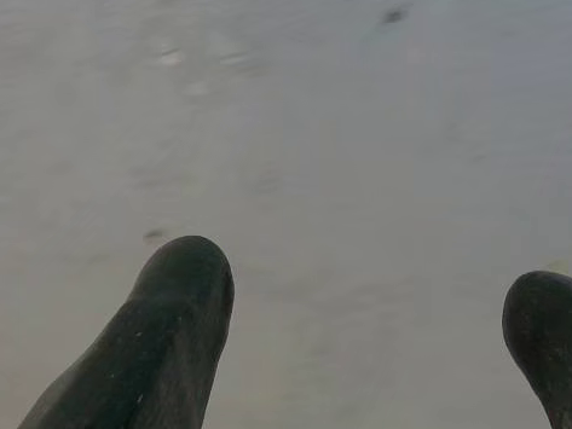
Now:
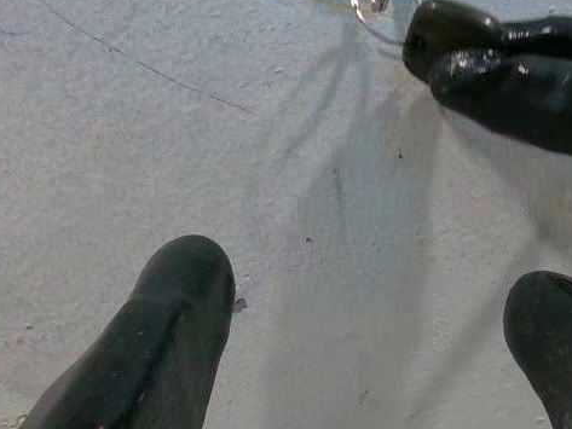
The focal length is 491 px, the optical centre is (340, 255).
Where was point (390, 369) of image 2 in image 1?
[445, 124]
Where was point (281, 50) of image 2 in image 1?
out of view
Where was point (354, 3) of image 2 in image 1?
out of view
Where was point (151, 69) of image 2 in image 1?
out of view
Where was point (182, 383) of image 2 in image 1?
on the gripper
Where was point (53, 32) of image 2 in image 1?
out of view
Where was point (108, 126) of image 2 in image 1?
out of view
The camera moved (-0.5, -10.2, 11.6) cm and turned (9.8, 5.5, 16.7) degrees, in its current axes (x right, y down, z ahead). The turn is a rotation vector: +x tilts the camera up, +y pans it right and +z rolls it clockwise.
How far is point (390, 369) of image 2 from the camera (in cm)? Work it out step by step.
In image 1: (445, 124)
Lens distortion: small
Without the rotation = (445, 124) rotated by (-9.8, -5.5, -16.7) degrees = (366, 194)
Parallax in y = 194 - 369 = -175 px
Pixels from centre = 194 - 255 = -61 px
Depth = (focal length * move down - pixels from centre * move ahead) / parallax = (491 * (-10.2) - (-61) * 11.6) / (-175) = (-5008.2 - (-707.6)) / (-175) = -4300.6 / (-175) = 24.6 cm
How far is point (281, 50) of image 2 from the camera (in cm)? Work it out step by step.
In image 1: out of view, so can't triangulate
Depth by eye ≈ 17.9 cm
